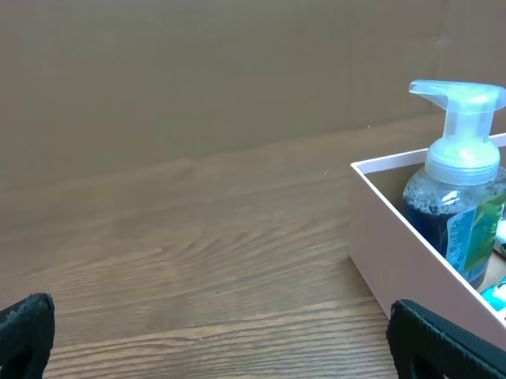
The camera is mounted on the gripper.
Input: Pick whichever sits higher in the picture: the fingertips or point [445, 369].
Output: The fingertips
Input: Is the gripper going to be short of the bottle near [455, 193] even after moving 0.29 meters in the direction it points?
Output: No
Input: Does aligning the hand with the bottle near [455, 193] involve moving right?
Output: Yes
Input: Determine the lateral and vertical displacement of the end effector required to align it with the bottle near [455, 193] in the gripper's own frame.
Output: 0.156 meters to the right / 0.029 meters down
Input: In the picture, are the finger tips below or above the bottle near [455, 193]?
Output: Below
